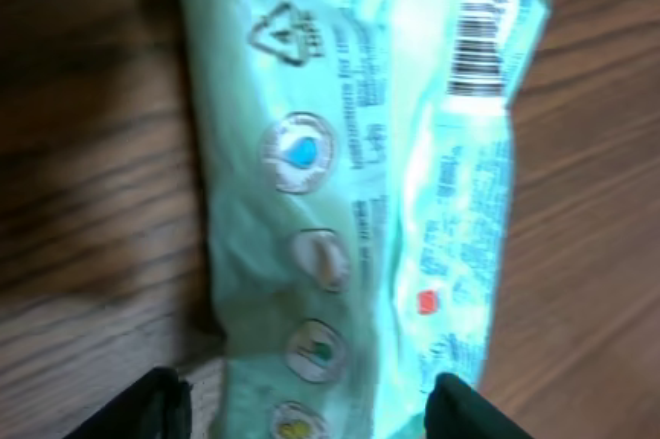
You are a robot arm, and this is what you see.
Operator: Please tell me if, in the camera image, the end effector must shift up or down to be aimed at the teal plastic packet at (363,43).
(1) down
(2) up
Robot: (2)
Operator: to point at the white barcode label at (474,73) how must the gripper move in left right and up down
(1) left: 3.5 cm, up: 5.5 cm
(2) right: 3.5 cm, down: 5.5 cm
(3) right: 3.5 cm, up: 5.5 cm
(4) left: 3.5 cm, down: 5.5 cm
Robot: (3)
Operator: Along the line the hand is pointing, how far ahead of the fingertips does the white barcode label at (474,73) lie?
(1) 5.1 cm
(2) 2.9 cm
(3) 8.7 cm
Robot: (2)
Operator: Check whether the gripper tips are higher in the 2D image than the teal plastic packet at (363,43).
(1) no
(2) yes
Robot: (1)
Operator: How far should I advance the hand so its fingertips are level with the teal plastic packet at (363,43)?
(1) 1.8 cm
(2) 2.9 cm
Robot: (1)
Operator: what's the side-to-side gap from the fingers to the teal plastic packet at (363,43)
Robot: right: 1.1 cm
